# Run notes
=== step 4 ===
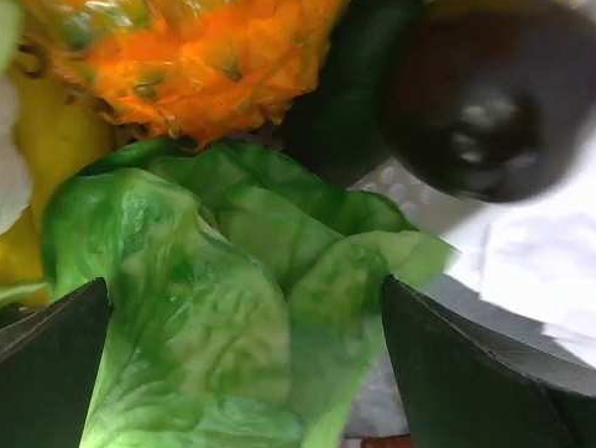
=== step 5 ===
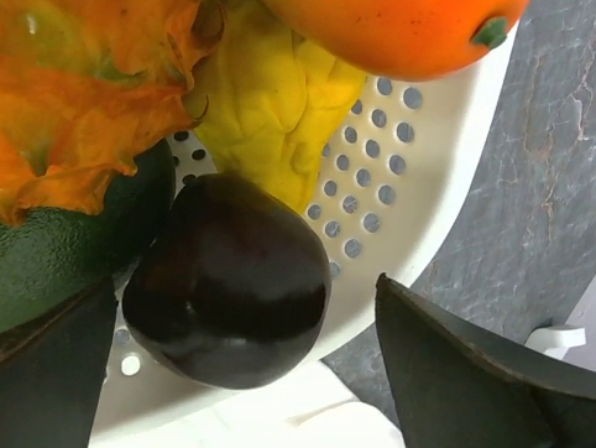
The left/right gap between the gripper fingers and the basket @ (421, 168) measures 6 cm to the right.
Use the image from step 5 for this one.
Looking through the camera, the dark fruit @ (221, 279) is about 13 cm away.
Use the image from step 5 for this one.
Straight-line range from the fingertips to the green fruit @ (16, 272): 7 cm.
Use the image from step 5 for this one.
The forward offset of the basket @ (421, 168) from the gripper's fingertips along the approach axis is 3 cm.
